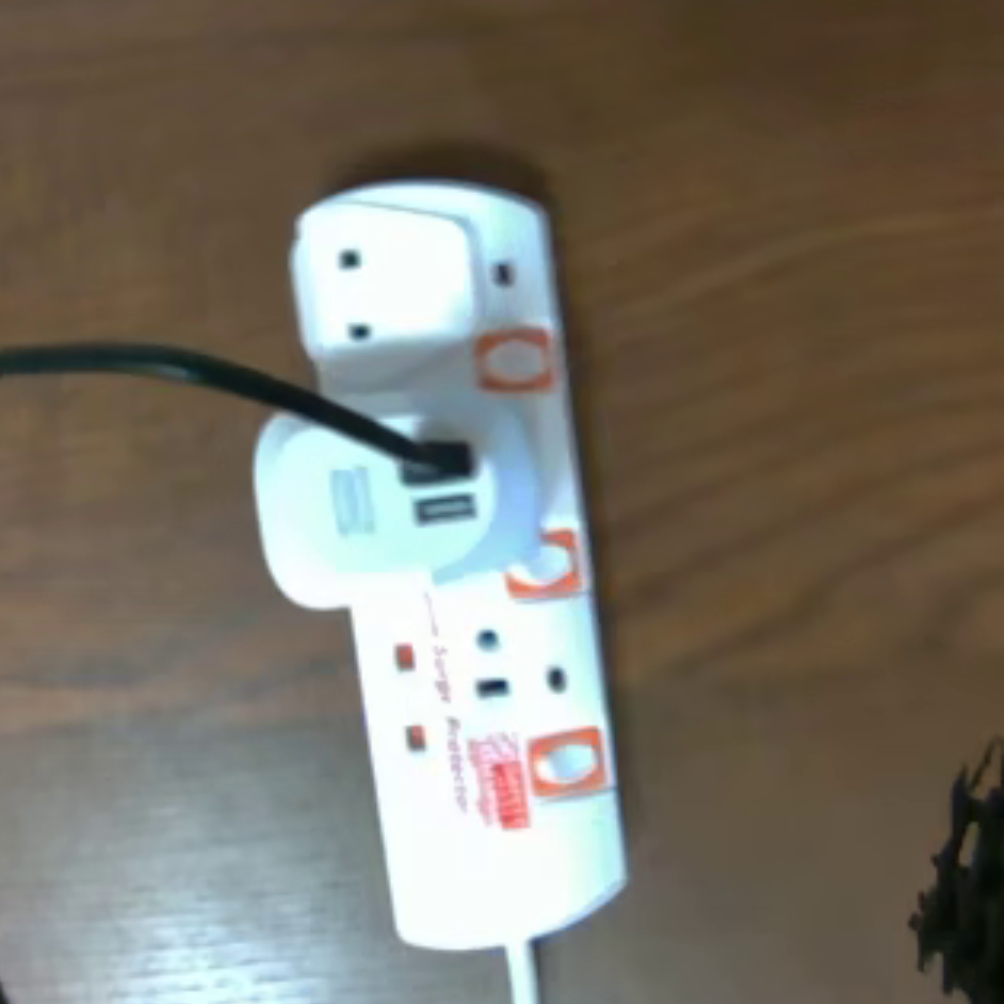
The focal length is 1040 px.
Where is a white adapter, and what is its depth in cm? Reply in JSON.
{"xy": [446, 554], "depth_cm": 24.7}
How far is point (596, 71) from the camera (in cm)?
29.5
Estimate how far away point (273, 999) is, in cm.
31.6
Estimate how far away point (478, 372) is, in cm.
27.3
